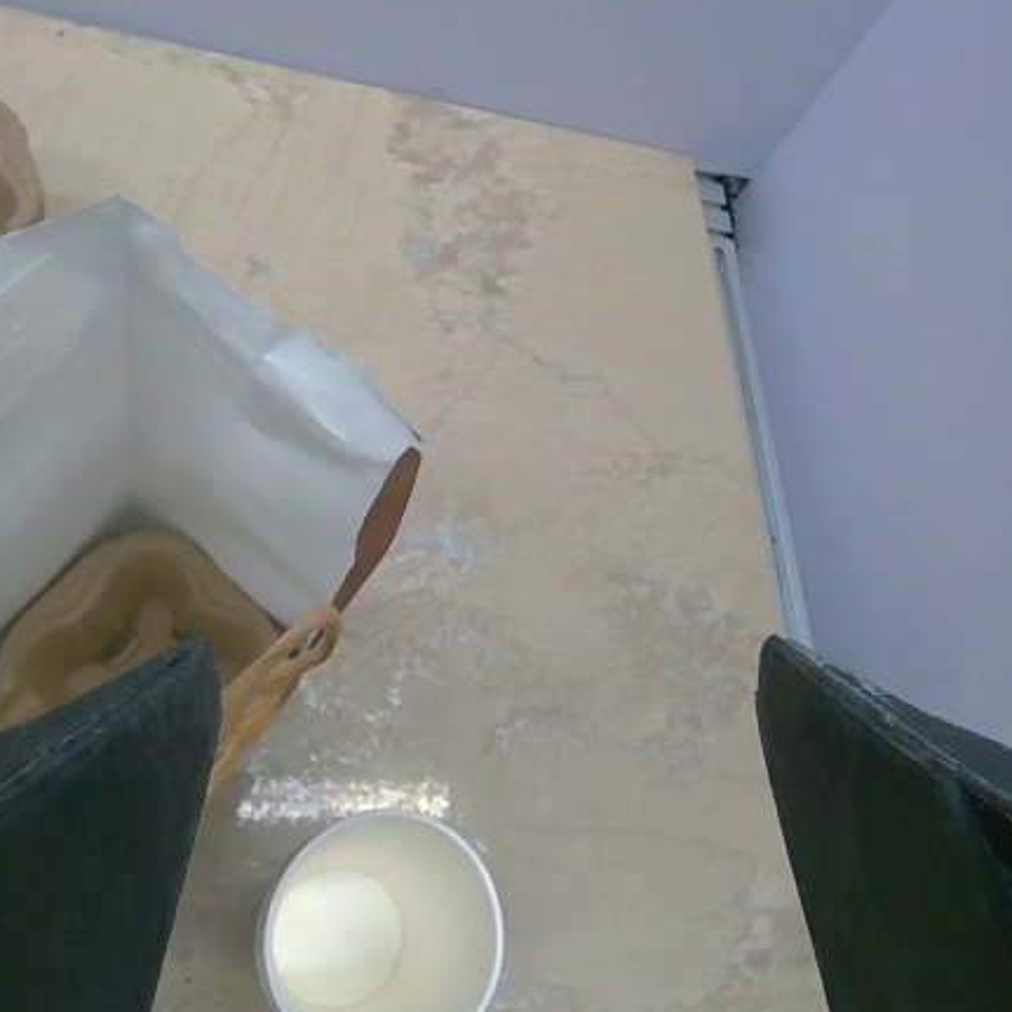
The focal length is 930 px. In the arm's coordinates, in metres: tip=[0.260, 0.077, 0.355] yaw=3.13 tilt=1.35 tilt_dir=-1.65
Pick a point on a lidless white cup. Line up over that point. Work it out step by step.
Lidless white cup: pixel (379, 928)
Going straight down, the gripper lands at: (318, 858)
Error right in the picture: about 0.042 m
Error up in the picture: about -0.016 m
Picture right, in the arm's axes = (cos(yaw), sin(yaw)) = (cos(3.13), sin(3.13)) = (-1.000, 0.012)
Picture up, in the arm's axes = (-sin(yaw), cos(yaw)) = (-0.012, -1.000)
Move = error right * picture right + error up * picture up = 0.042 * (-1.000, 0.012) + (-0.016) * (-0.012, -1.000) = (-0.042, 0.017) m
Goal = tip + move = (0.260, 0.077) + (-0.042, 0.017) = (0.218, 0.094) m
Length of the move = sqrt((-0.042)^2 + 0.017^2) = 0.045 m
Lined up to begin with (within 0.02 m)? 0.045 >= 0.02, so no
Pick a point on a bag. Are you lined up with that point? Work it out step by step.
Bag: pixel (71, 388)
Going straight down, the gripper lands at: (318, 858)
Error right in the picture: about -0.102 m
Error up in the picture: about 0.132 m
Picture right, in the arm's axes = (cos(yaw), sin(yaw)) = (cos(3.13), sin(3.13)) = (-1.000, 0.012)
Picture up, in the arm's axes = (-sin(yaw), cos(yaw)) = (-0.012, -1.000)
Move = error right * picture right + error up * picture up = -0.102 * (-1.000, 0.012) + 0.132 * (-0.012, -1.000) = (0.100, -0.133) m
Goal = tip + move = (0.260, 0.077) + (0.100, -0.133) = (0.360, -0.056) m
Length of the move = sqrt(0.100^2 + (-0.133)^2) = 0.166 m
Lined up (within 0.02 m)? 0.166 >= 0.02, so no
